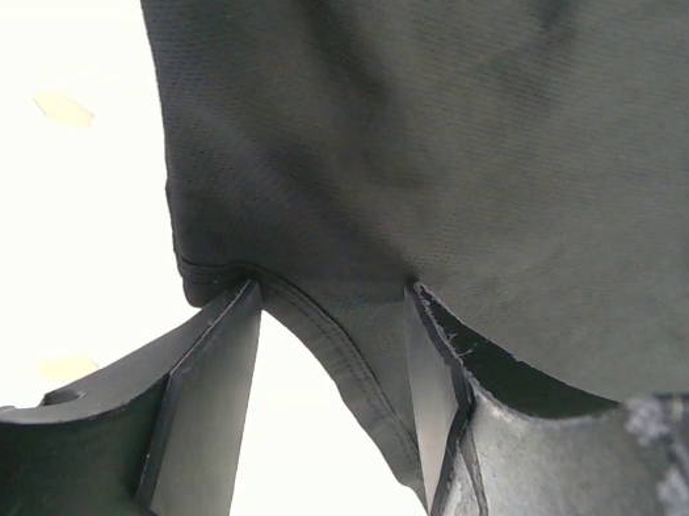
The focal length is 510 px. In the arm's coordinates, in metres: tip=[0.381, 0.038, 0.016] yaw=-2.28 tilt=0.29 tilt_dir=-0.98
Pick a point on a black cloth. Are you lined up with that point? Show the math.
Black cloth: at (491, 95)
Going straight down, the gripper lands at: (330, 289)
Offset right in the image ≈ 0.041 m
Offset up in the image ≈ 0.056 m
Image right, in the arm's axes = (cos(yaw), sin(yaw)) = (cos(-2.28), sin(-2.28)) = (-0.651, -0.759)
Image up, in the arm's axes = (-sin(yaw), cos(yaw)) = (0.759, -0.651)
Move = offset right · image right + offset up · image up = 0.041 · (-0.651, -0.759) + 0.056 · (0.759, -0.651) = (0.016, -0.068) m
New position = tip + move = (0.381, 0.038) + (0.016, -0.068) = (0.397, -0.030) m
Distance to move = √(0.016² + (-0.068)²) = 0.070 m
Lined up (within 0.02 m)? 0.070 ≥ 0.02, so no
